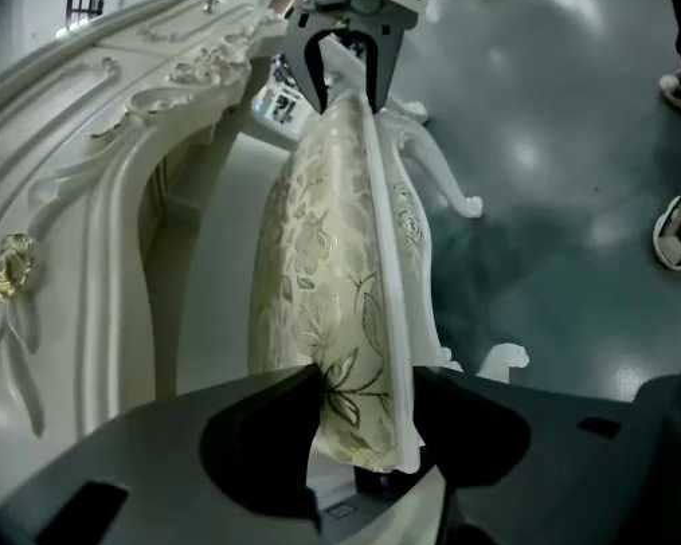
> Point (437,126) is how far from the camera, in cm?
roughly 55.7 cm
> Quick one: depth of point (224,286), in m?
roughly 0.477 m
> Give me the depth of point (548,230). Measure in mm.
roughly 283 mm
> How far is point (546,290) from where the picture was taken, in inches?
roughly 11.0 in
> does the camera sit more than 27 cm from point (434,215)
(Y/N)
Y
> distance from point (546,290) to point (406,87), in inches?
roughly 40.2 in
